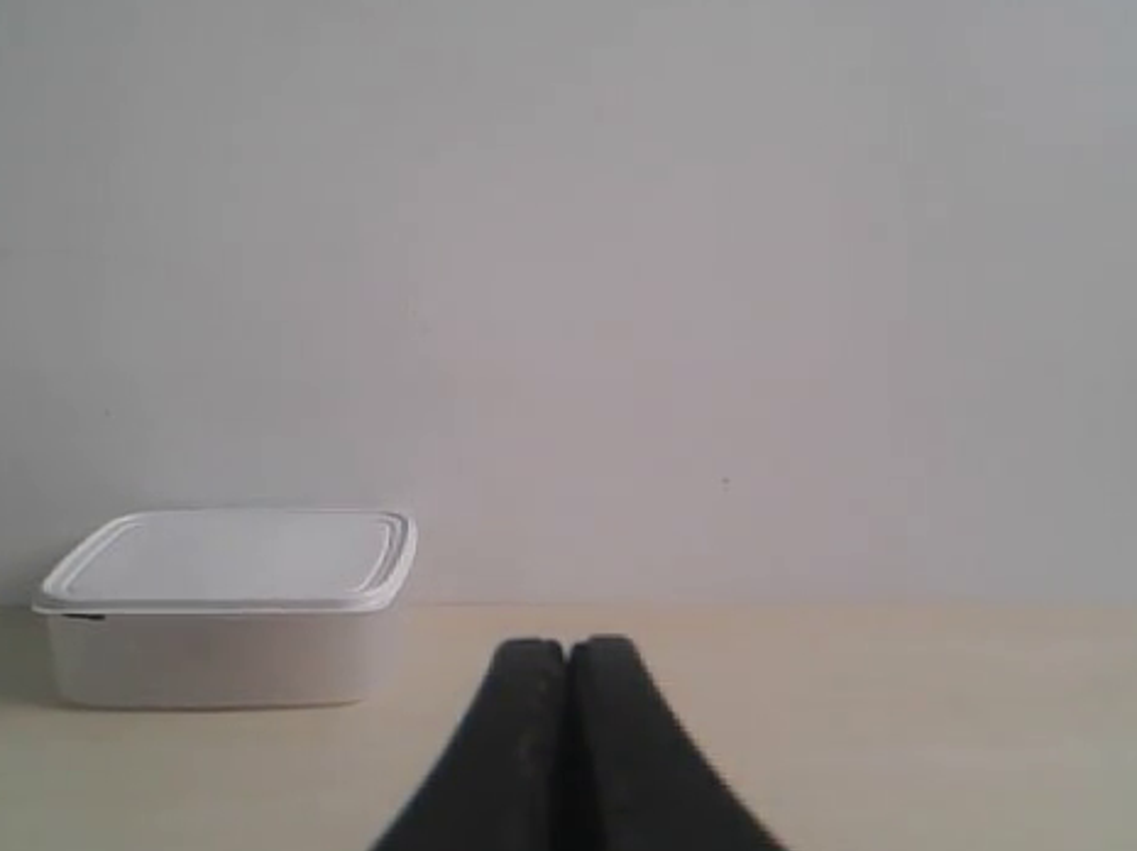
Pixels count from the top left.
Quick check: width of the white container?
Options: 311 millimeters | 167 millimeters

167 millimeters

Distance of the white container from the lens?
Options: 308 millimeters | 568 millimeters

568 millimeters

